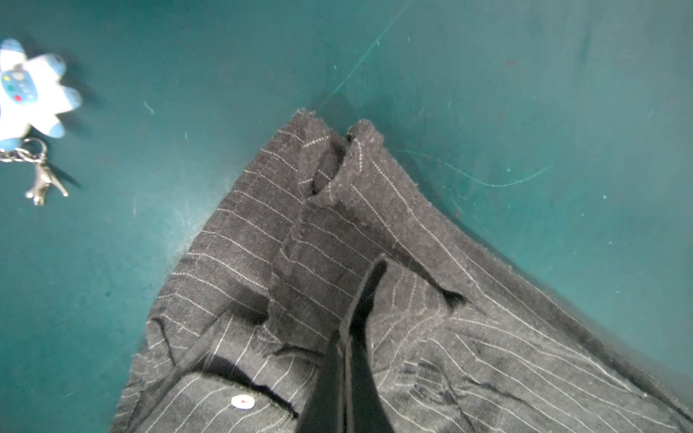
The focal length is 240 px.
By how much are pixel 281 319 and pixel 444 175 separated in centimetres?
10.6

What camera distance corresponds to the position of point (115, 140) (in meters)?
0.108

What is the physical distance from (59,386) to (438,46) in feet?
0.820

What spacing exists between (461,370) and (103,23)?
9.15 inches

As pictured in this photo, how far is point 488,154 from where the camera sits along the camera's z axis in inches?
4.84

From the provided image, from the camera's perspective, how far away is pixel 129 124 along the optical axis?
0.351 feet

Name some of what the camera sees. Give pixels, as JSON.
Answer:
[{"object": "keyring charm", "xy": [26, 94]}]

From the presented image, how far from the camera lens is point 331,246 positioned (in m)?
0.119

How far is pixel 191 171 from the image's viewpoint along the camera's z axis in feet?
0.370

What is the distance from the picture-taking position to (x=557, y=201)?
0.131 meters

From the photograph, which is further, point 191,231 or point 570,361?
point 570,361

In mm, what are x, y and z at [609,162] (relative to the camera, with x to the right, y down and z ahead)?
(142, -24, 129)

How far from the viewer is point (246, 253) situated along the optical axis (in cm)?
11.8

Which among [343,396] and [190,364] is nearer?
[343,396]

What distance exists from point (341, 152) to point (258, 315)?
0.086 meters

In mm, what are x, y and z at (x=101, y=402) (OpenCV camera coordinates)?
(-131, 98, 132)

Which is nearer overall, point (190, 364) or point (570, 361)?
point (190, 364)

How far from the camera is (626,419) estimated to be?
154 mm
